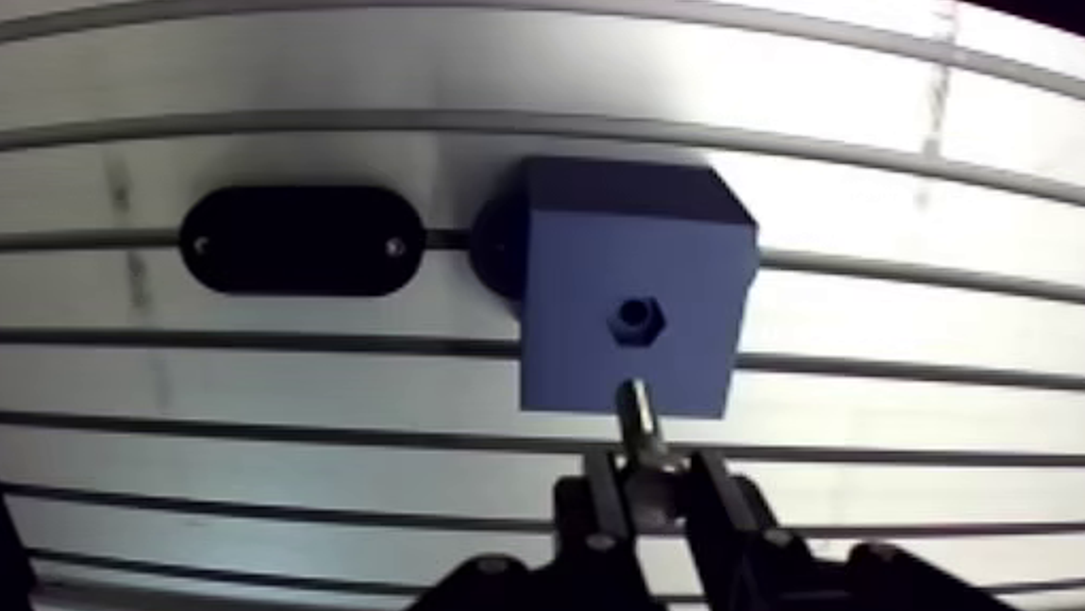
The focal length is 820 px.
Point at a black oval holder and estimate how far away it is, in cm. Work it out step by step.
Position in the image: (296, 237)
Endpoints: (302, 186), (302, 294)
Size in the image = 294 - 186 = 108 px
Physical size ~ 4.4 cm
Distance = focal length * physical size / size in the image = 820 * 4.4 / 108 = 33.4 cm
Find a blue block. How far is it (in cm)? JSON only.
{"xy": [632, 284], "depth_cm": 26.4}
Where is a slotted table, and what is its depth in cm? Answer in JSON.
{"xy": [1015, 358], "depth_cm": 35.0}
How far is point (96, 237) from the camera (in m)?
0.334
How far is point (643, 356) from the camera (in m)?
0.277
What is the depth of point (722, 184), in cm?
29.0
